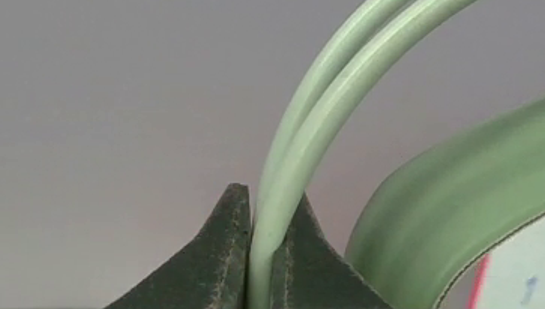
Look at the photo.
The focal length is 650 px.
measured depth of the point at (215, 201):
663 mm
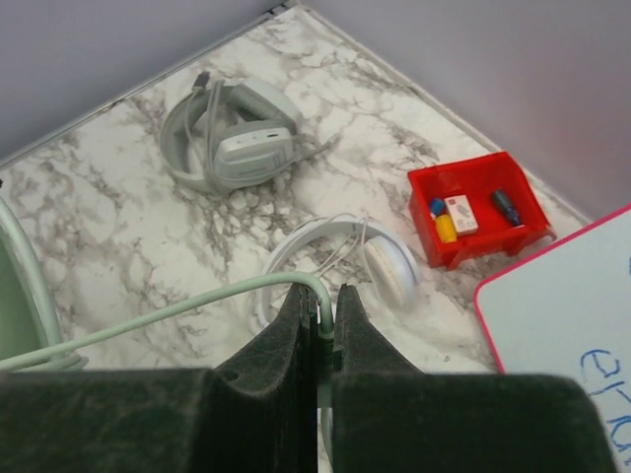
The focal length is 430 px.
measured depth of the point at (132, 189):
656 mm
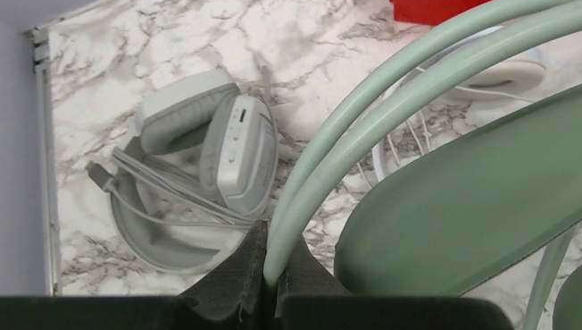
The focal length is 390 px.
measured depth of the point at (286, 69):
459 mm
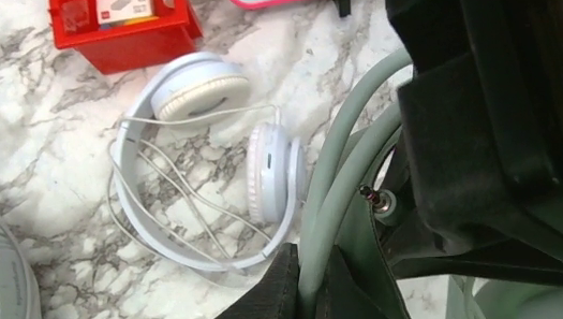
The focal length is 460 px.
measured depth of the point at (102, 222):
478 mm
